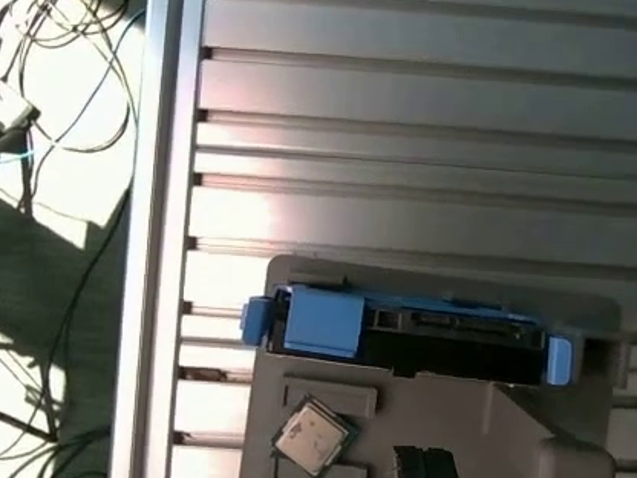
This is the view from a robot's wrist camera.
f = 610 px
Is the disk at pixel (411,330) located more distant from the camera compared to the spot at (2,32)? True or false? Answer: False.
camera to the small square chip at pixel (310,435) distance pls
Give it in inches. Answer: Approximately 13.8 inches.
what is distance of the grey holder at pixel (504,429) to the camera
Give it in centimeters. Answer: Approximately 31.5 centimeters.
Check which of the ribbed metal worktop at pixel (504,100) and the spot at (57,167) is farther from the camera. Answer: The spot at (57,167).
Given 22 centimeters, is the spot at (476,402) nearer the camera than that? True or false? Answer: False.
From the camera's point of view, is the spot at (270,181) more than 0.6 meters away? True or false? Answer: False.
